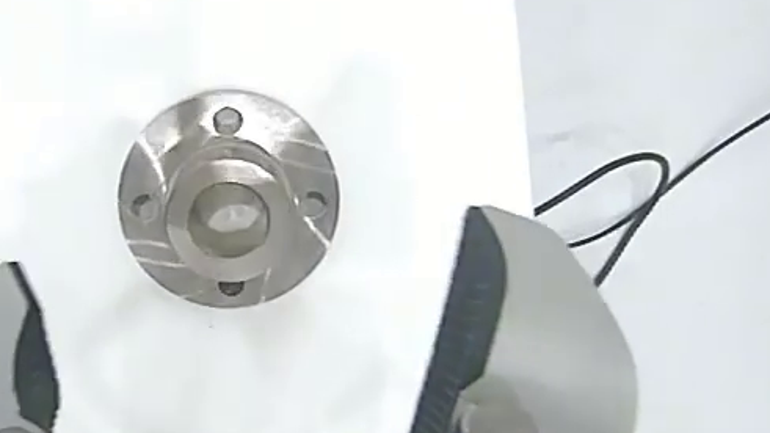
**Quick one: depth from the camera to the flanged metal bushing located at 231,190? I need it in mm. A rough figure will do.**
about 183 millimeters

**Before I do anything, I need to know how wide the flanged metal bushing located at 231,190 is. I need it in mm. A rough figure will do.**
about 54 millimeters

